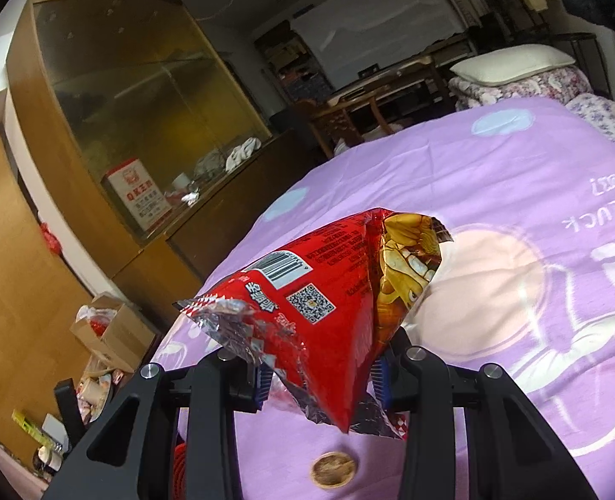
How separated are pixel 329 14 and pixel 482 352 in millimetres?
3631

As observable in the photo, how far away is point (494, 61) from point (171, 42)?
176.1cm

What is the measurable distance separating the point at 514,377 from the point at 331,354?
0.530ft

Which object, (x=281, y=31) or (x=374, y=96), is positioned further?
(x=281, y=31)

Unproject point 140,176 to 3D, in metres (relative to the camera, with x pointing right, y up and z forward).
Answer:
(-0.569, 0.238, 0.730)

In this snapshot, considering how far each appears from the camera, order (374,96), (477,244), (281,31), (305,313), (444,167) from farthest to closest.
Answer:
(281,31)
(374,96)
(444,167)
(477,244)
(305,313)

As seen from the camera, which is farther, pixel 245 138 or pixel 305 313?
pixel 245 138

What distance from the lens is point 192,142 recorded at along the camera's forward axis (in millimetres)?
1243

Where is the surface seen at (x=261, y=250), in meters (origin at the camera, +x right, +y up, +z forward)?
(-0.100, -0.001, 0.563)

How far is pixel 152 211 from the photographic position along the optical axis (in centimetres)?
75.0

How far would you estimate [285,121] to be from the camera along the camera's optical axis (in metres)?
2.549

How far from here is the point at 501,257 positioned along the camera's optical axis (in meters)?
0.207

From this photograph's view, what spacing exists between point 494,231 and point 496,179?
111mm

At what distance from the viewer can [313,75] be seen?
2.923 m

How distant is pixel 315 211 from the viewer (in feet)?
1.857

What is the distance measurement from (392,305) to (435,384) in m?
0.033

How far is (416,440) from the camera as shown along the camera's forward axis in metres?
0.045

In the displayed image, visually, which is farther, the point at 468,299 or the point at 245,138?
the point at 245,138

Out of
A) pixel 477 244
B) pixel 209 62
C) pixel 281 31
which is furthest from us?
pixel 281 31

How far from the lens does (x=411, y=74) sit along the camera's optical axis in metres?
1.430

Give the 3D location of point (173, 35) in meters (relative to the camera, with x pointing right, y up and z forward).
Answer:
(-0.837, 1.267, 1.017)

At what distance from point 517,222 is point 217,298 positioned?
11.73 inches

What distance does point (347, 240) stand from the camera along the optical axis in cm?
9.9
